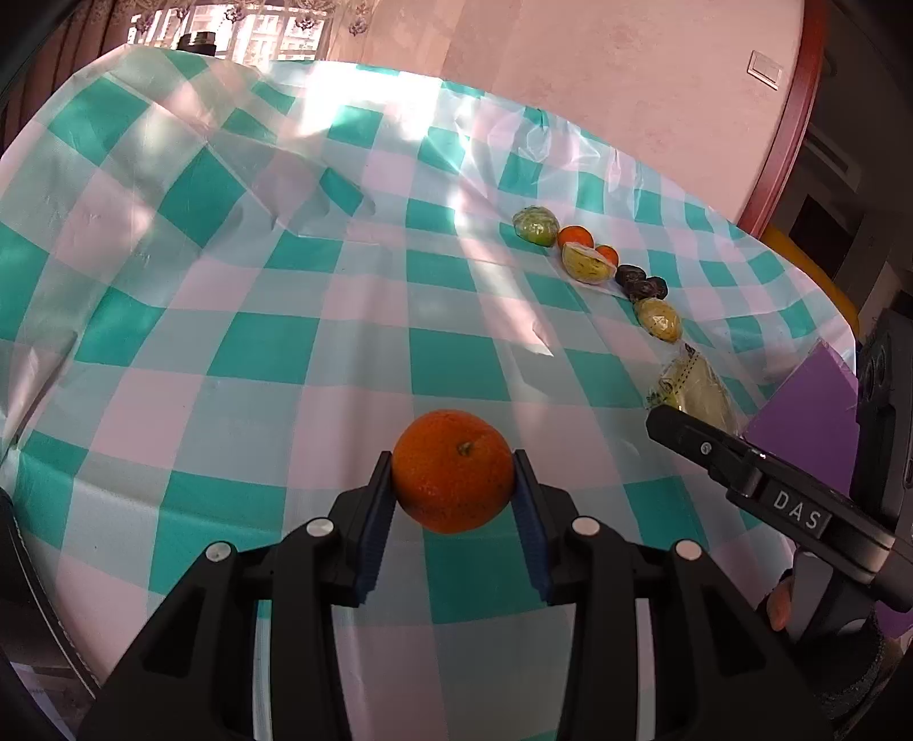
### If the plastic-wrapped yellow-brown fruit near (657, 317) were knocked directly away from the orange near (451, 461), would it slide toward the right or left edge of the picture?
right

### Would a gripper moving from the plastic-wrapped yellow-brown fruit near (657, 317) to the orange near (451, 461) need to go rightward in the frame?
no

